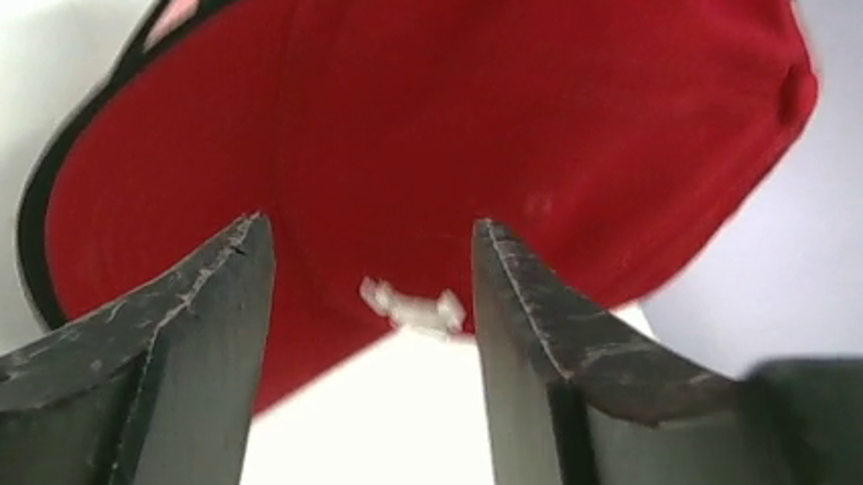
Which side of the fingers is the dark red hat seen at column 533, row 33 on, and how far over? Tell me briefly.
Probably 3.7 cm to the right.
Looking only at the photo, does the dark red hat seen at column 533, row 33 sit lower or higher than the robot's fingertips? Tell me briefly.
In the photo, the dark red hat seen at column 533, row 33 appears higher than the robot's fingertips.
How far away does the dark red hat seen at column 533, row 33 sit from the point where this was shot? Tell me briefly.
19.3 cm, roughly.
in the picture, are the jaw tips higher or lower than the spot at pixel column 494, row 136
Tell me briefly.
The jaw tips are lower in the picture.
